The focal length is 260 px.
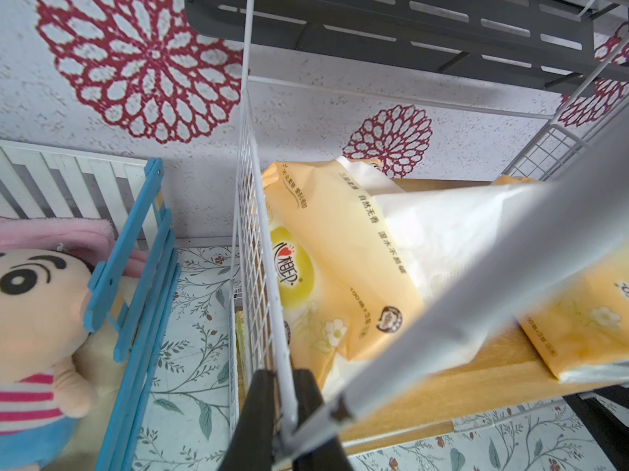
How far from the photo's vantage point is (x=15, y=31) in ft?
0.761

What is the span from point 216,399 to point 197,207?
287 millimetres

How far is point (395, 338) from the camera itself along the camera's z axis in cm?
10.2

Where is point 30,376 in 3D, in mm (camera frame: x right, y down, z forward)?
(-226, 106, 189)

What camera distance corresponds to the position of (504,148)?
559 mm

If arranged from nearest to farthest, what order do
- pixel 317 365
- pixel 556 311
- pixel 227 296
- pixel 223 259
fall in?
pixel 317 365
pixel 556 311
pixel 227 296
pixel 223 259

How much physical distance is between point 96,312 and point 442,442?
43.0cm

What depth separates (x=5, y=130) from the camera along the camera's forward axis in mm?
281

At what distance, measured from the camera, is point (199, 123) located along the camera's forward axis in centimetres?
34.9

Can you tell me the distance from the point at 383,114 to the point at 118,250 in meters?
0.395

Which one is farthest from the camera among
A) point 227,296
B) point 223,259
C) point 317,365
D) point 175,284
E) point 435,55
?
point 223,259

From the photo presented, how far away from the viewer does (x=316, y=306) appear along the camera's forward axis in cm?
12.5

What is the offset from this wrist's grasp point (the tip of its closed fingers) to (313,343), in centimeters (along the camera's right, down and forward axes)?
(0.8, -0.5, 2.1)

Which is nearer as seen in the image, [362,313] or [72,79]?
[362,313]

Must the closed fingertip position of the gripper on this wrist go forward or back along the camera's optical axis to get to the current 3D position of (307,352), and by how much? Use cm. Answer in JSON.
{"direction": "forward", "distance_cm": 2.1}

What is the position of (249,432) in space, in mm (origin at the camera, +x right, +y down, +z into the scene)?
(-16, 44, 62)

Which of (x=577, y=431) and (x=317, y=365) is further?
(x=577, y=431)

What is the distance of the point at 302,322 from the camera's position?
0.408 ft

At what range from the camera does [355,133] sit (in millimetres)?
436

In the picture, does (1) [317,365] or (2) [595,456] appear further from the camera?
(2) [595,456]

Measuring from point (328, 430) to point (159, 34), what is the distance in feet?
1.197

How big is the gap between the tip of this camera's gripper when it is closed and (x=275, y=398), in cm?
1.6

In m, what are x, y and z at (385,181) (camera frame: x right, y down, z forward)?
(0.043, -0.032, 0.169)

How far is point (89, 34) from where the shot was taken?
0.251 meters

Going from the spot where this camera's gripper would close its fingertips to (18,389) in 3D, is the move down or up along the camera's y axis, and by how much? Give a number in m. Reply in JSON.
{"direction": "down", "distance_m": 0.063}

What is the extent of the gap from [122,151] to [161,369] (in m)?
0.286

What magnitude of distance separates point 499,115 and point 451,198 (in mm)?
489
